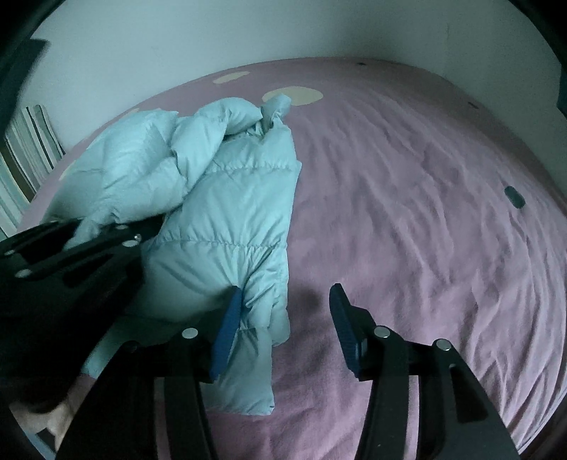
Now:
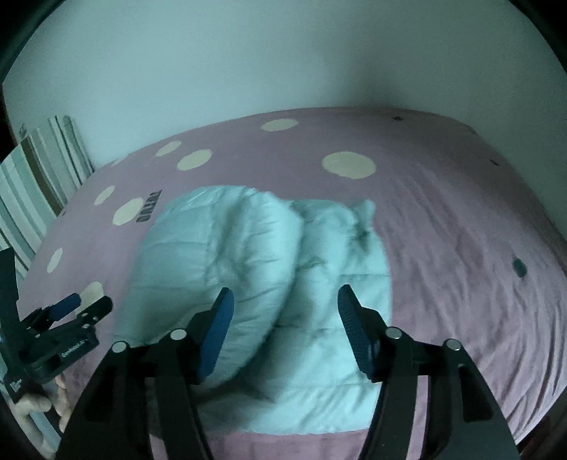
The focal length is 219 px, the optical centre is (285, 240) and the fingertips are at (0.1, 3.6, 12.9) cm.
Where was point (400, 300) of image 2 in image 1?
[332, 218]
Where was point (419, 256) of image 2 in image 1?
[368, 168]
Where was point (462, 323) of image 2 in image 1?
[439, 254]
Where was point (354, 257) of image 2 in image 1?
[243, 151]
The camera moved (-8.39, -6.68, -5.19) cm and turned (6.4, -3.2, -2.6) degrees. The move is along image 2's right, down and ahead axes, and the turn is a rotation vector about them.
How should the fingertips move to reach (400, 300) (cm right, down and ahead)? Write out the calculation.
In image 1: (332, 218)
Lens distortion: too large to triangulate
Estimated depth: about 22.0 cm
Right of the camera: about 13.2 cm
Down from the camera: about 6.9 cm
From the fingertips = (right, down, depth) - fingertips = (13.2, 6.9, 22.0) - (0.1, 3.6, 12.9) = (13.1, 3.3, 9.1) cm
Would the fingertips close on that exact spot? no
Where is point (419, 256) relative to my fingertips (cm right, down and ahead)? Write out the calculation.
In image 1: (368, 168)
Lens distortion: too large to triangulate
Estimated depth: about 25.3 cm
Right of the camera: about 17.9 cm
Down from the camera: about 2.0 cm
From the fingertips = (right, down, depth) - fingertips = (17.9, 2.0, 25.3) - (0.1, 3.6, 12.9) = (17.8, -1.6, 12.4) cm
Would the fingertips close on that exact spot? no
